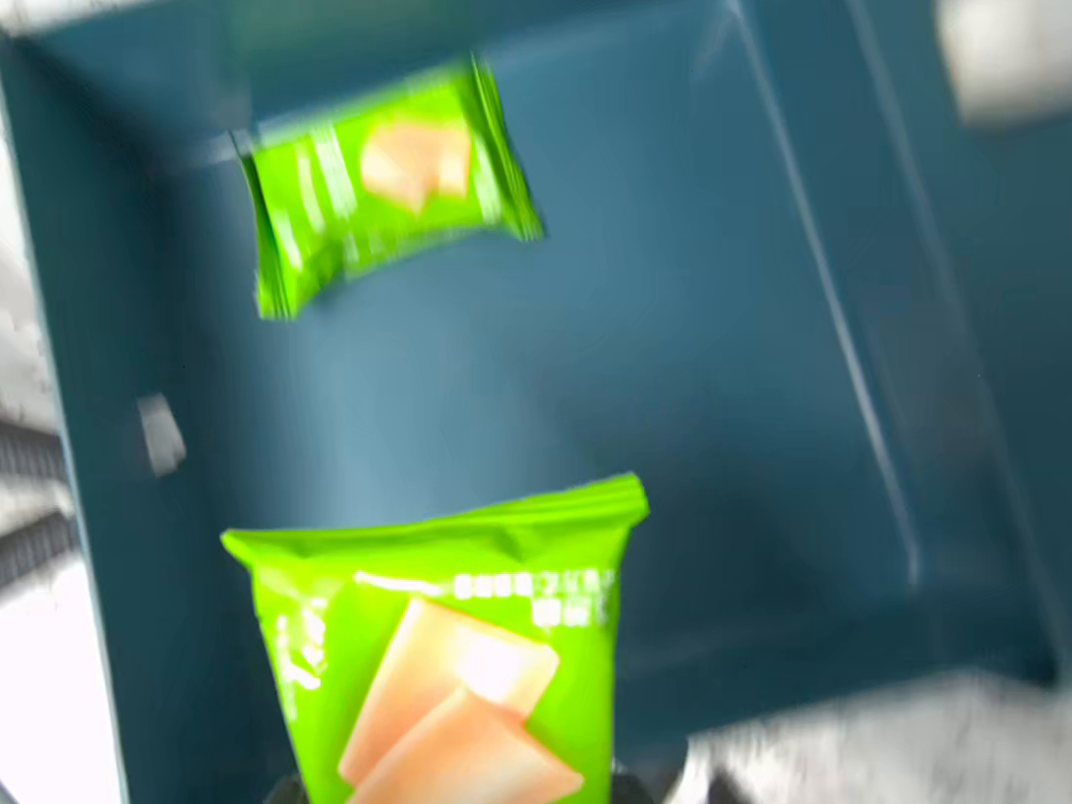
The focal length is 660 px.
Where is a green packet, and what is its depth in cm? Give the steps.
Position in the image: (395, 173)
Edges: (257, 228), (510, 146)
Apparent span = √((510 − 257)² + (228 − 146)²) = 266 px
True span ≈ 7.9 cm
Depth = focal length × true span / apparent span = 660 × 7.9 / 266 = 19.6 cm
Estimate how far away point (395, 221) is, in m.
0.193
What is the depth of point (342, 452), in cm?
19.8
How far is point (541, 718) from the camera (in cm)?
7.3
